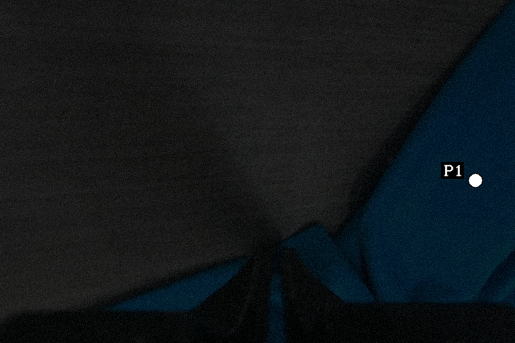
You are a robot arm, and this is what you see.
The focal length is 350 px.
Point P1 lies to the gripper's right.
